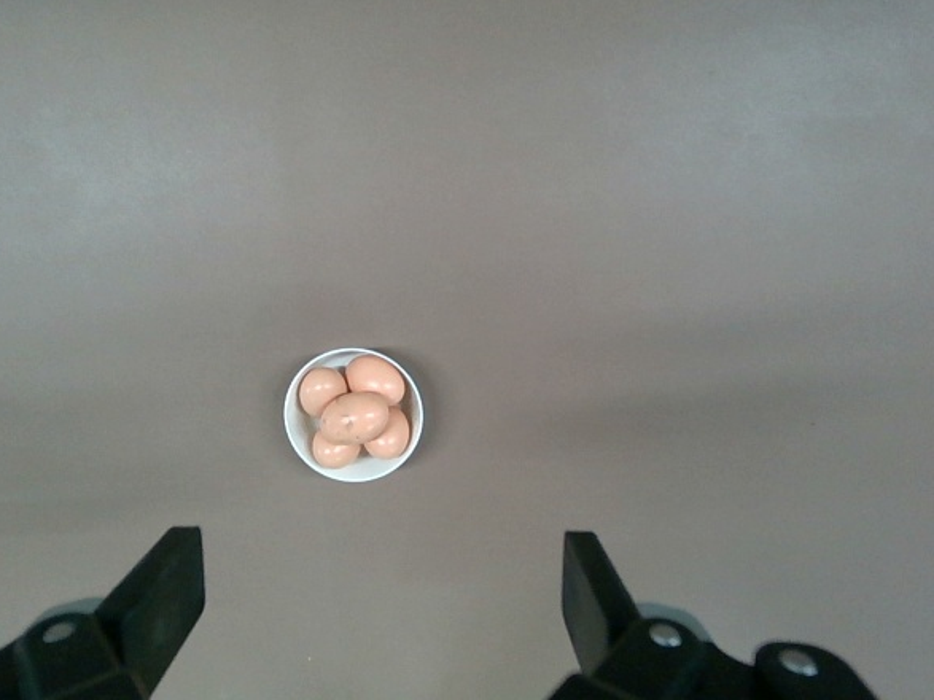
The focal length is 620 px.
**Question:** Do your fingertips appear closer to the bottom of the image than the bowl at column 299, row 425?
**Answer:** Yes.

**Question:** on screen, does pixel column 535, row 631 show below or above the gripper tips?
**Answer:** In the picture, pixel column 535, row 631 is below the gripper tips.

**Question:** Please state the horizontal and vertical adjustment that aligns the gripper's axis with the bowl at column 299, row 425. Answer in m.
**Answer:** Go 0.097 m left and 0.074 m down.

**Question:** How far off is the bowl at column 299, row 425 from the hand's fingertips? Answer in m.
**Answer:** I estimate 0.385 m.

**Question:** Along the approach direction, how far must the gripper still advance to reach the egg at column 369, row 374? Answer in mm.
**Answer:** 352 mm.

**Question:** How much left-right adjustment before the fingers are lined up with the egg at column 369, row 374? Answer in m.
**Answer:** Just about 0.035 m left.

